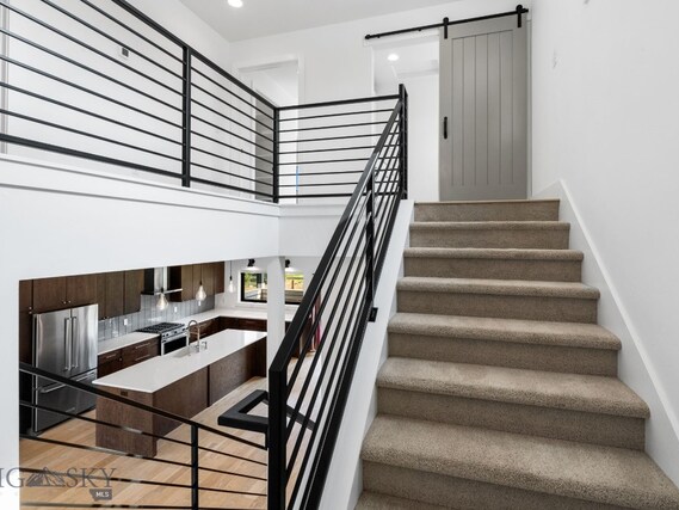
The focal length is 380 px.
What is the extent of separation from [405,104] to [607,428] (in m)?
2.46

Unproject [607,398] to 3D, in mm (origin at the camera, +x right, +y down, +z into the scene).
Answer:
(997, 531, 1369)

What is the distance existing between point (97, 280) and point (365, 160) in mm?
4233

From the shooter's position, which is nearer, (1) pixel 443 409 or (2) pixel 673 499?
(2) pixel 673 499

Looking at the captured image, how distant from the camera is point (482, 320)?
1.88m

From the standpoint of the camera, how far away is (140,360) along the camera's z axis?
5.96m

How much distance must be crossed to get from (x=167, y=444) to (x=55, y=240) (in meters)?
4.12

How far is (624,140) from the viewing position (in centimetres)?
169

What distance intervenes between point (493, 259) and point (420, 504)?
1.37 m

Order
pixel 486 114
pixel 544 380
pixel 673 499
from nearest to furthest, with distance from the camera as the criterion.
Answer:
1. pixel 673 499
2. pixel 544 380
3. pixel 486 114

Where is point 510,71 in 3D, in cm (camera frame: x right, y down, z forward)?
(178, -191, 388)

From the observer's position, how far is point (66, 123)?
318 centimetres

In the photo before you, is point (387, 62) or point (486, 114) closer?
point (486, 114)

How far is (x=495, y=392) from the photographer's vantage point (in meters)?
1.46

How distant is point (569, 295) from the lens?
6.00 feet

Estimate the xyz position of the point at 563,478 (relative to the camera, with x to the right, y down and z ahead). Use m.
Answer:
(0.72, 0.71, 1.18)

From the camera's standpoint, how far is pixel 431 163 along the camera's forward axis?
6.33 meters

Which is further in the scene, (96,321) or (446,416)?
(96,321)

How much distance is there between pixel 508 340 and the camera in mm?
1688

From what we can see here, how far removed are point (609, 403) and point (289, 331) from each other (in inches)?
47.0

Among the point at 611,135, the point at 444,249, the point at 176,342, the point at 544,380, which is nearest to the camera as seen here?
the point at 544,380

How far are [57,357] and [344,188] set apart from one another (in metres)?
4.17

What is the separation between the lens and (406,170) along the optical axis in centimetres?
298
